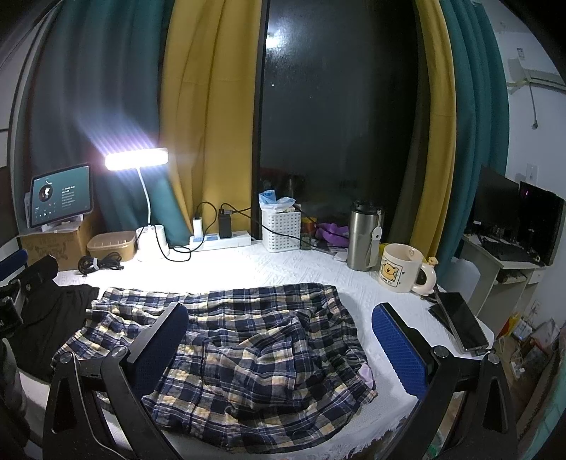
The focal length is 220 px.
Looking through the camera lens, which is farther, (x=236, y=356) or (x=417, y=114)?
(x=417, y=114)

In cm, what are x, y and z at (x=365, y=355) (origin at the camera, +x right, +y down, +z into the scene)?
(12.5, 16.7, 27.7)

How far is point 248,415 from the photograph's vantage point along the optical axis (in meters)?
0.183

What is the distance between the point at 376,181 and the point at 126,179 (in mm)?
855

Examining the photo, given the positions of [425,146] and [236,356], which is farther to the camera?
[425,146]

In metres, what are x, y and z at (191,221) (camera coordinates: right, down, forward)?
(-0.282, -0.069, 0.643)

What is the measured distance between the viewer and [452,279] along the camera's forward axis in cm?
80.5

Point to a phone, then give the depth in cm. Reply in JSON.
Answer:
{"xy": [459, 322], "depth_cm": 29.3}

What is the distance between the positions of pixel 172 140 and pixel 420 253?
26.09 inches

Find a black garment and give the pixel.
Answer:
[53, 318]

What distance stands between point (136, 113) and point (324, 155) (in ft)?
1.937

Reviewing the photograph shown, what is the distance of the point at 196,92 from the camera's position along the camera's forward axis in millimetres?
456

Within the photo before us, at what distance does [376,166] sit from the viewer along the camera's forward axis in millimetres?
726

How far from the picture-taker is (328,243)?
652mm

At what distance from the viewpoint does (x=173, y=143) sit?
0.460 m

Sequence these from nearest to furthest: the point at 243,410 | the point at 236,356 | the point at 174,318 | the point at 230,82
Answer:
the point at 174,318, the point at 243,410, the point at 236,356, the point at 230,82

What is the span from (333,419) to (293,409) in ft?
0.159

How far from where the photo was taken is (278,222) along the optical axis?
23.51 inches

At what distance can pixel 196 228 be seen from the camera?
0.645 metres
